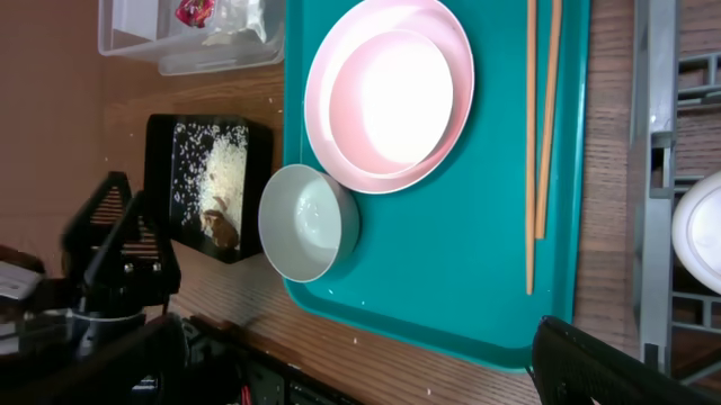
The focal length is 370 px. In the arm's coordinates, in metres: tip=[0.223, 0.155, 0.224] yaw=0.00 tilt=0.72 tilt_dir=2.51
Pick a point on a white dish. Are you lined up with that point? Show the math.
White dish: at (702, 226)
Going straight down, the gripper lands at: (530, 241)
Error right in the picture ≈ 0.083 m
Error up in the picture ≈ 0.024 m
Picture right, in the arm's axes = (cos(yaw), sin(yaw)) = (cos(0.00), sin(0.00)) = (1.000, 0.000)
Picture up, in the arm's axes = (-sin(yaw), cos(yaw)) = (0.000, 1.000)
Move = error right · picture right + error up · picture up = 0.083 · (1.000, 0.000) + 0.024 · (0.000, 1.000) = (0.083, 0.024) m
Goal = tip + move = (0.223, 0.155) + (0.083, 0.024) = (0.306, 0.179) m
Distance to move = √(0.083² + 0.024²) = 0.086 m
Lined up (within 0.02 m)? 0.086 ≥ 0.02, so no
